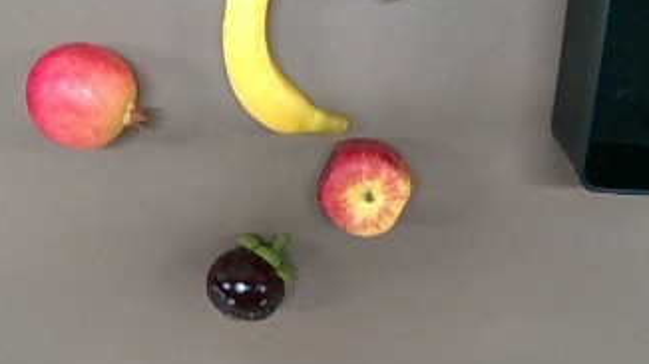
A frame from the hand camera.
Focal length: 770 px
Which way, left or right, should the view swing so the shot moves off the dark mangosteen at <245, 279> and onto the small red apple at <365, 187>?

right

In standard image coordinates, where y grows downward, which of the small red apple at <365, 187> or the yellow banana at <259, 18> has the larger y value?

the small red apple

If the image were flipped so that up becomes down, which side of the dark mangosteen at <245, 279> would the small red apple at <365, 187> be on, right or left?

right

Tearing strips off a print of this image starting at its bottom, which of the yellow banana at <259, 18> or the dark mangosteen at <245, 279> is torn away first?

the dark mangosteen

